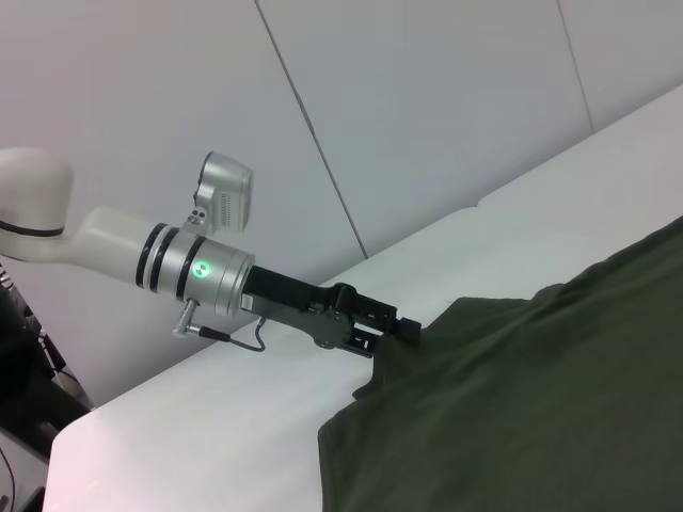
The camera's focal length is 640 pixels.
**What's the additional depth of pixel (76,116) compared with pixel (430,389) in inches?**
Along the optical axis, pixel (76,116) is offset behind pixel (430,389) by 8.9 inches.

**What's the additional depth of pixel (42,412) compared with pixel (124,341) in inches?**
Along the optical axis, pixel (42,412) is offset behind pixel (124,341) by 50.5 inches.

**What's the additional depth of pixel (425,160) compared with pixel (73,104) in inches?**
Along the optical axis, pixel (425,160) is offset behind pixel (73,104) by 6.2 inches.

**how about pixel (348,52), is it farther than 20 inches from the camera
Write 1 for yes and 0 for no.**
1

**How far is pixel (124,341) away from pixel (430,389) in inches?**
Pixel (124,341) and pixel (430,389) sit about 19.0 inches from each other.

